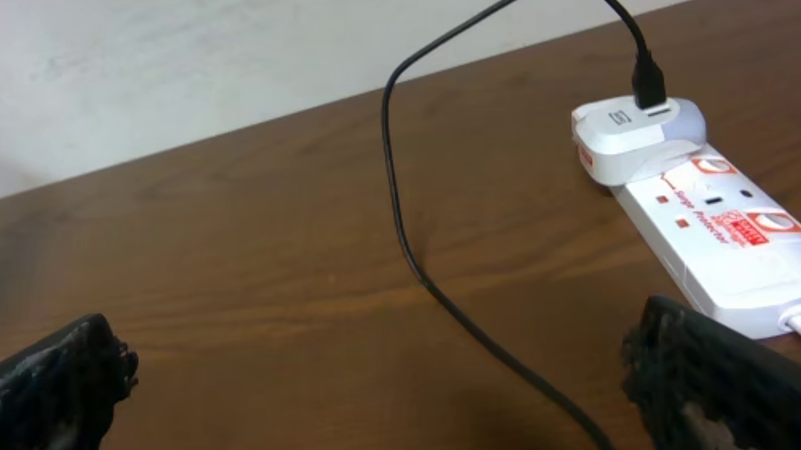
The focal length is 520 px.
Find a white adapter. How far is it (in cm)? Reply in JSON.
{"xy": [634, 142], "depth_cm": 30.1}
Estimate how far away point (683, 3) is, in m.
0.539
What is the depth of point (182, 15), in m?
0.567
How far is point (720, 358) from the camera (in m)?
0.074
